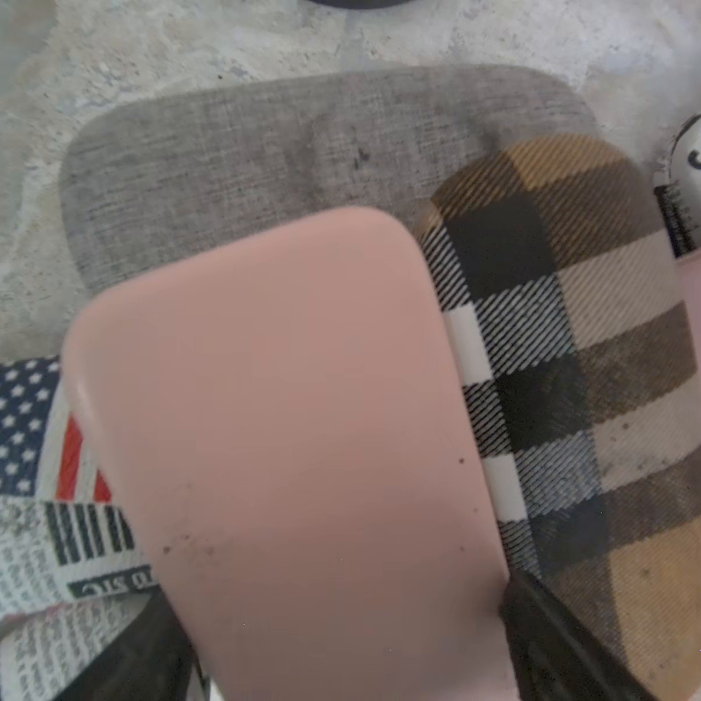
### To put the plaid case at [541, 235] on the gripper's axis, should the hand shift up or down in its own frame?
up

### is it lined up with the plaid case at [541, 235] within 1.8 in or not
no

